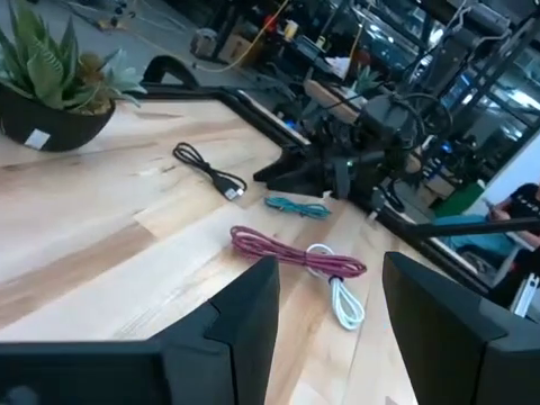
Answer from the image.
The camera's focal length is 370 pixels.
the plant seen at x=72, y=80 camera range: 31.2 centimetres.
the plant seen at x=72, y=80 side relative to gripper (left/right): Left.
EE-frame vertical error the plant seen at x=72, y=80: Up by 5.1 centimetres.
